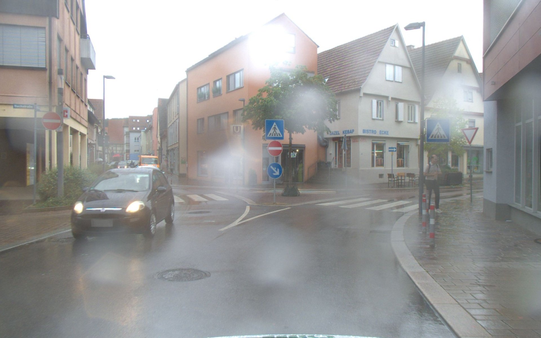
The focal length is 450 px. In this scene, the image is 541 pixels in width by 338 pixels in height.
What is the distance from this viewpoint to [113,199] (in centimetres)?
943

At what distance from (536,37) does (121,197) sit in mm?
8360

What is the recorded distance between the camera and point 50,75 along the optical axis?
58.1 feet

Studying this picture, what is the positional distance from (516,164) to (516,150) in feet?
1.27

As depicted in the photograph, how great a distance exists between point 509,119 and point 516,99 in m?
0.57

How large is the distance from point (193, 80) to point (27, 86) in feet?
89.6

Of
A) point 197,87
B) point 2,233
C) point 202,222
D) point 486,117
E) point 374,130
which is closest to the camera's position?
point 2,233

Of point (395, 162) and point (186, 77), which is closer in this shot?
point (395, 162)

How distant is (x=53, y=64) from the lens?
17718 millimetres

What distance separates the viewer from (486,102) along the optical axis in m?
15.0

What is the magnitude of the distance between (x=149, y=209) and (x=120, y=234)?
30.6 inches

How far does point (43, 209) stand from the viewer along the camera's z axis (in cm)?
1481

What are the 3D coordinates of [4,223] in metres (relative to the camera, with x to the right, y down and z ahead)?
(-7.49, 1.50, 12.60)

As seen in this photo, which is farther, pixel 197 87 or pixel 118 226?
pixel 197 87

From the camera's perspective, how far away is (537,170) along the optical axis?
1083 centimetres

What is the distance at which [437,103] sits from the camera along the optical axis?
111 ft

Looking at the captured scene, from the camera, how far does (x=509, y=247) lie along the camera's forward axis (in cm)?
859

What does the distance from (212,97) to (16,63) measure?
2295cm

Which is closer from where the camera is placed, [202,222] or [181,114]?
[202,222]

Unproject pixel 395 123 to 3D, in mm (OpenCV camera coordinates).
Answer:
(9420, -3162, 35479)

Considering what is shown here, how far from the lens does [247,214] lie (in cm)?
1424

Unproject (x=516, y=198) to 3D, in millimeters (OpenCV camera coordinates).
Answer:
(6957, 877, 13095)

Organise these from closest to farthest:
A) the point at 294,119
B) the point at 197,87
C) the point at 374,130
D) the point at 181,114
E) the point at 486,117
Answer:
the point at 486,117 → the point at 294,119 → the point at 374,130 → the point at 197,87 → the point at 181,114
